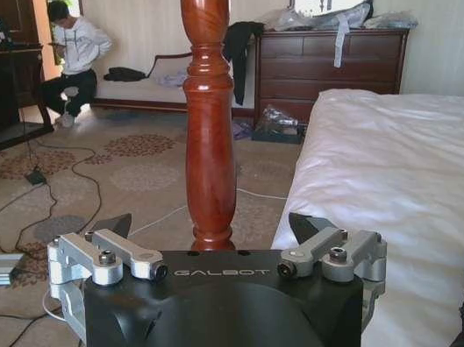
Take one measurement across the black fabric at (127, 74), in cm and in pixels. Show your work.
Actual span ~ 41.2 cm
Endpoints: (109, 73), (146, 76)
Span in pixels = sqrt((146 - 109)**2 + (76 - 73)**2) = 37 px
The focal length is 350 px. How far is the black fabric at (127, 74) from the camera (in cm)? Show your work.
Depth = focal length * actual span / span in pixels = 350 * 41.2 / 37 = 389.7 cm
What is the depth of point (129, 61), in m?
4.058
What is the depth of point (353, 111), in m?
1.200
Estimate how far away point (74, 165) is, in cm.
250.7
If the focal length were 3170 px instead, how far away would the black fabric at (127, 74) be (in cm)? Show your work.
Depth = focal length * actual span / span in pixels = 3170 * 41.2 / 37 = 3529.8 cm
